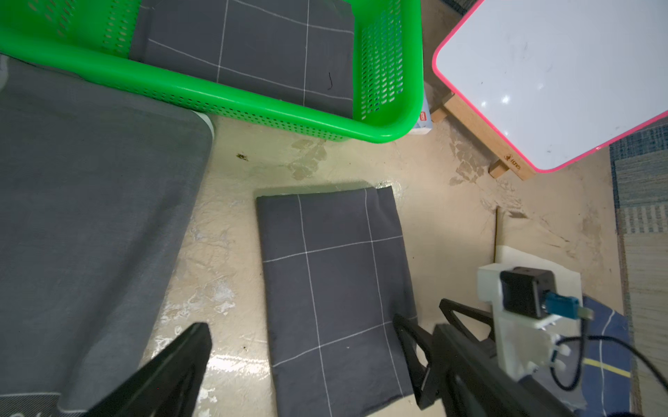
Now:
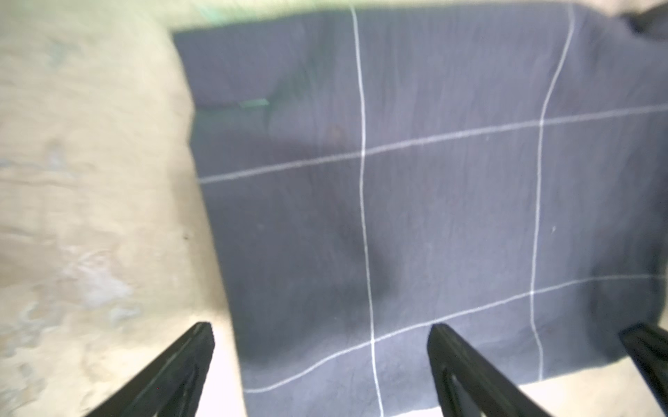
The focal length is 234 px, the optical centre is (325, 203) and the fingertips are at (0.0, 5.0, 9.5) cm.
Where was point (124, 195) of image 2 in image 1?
[242, 253]
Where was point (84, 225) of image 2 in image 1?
[224, 263]
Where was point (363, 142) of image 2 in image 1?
[305, 249]
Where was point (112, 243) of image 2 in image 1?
[232, 272]
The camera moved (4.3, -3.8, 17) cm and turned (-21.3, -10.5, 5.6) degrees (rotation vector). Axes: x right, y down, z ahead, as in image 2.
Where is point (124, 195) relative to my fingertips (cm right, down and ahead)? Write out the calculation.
In image 1: (242, 253)
Lens distortion: small
Corrected for the turn = (242, 253) rotated by (21.3, 10.5, -5.6) degrees = (290, 170)
Disparity in x = 290 - 124 = 166 px
Pixels from centre = 290 - 325 = -35 px
Depth = (focal length * move right - pixels from centre * move ahead) / disparity = (234 * 4.3 - (-35) * 17) / 166 = (1006.2 - (-595)) / 166 = 1601.2 / 166 = 9.6 cm
Right of the camera = (x - centre x) * depth / focal length = (124 - 325) * 9.6 / 234 = -8.2 cm
Down from the camera = (y - centre y) * depth / focal length = (195 - 203) * 9.6 / 234 = -0.3 cm
Offset = (right, down, depth) - fingertips = (-8.2, -0.3, 9.6) - (0.0, 5.0, 9.5) = (-8.2, -5.3, 0.1) cm
Would the fingertips close on that exact spot? no
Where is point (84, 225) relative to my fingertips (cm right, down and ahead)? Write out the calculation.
In image 1: (224, 263)
Lens distortion: small
Corrected for the turn = (224, 263) rotated by (21.3, 10.5, -5.6) degrees = (276, 180)
Disparity in x = 276 - 84 = 192 px
Pixels from centre = 276 - 325 = -49 px
Depth = (focal length * move right - pixels from centre * move ahead) / disparity = (234 * 4.3 - (-49) * 17) / 192 = (1006.2 - (-833)) / 192 = 1839.2 / 192 = 9.6 cm
Right of the camera = (x - centre x) * depth / focal length = (84 - 325) * 9.6 / 234 = -9.9 cm
Down from the camera = (y - centre y) * depth / focal length = (225 - 203) * 9.6 / 234 = 0.9 cm
Offset = (right, down, depth) - fingertips = (-9.9, 0.9, 9.6) - (0.0, 5.0, 9.5) = (-9.9, -4.1, 0.1) cm
Would the fingertips close on that exact spot? no
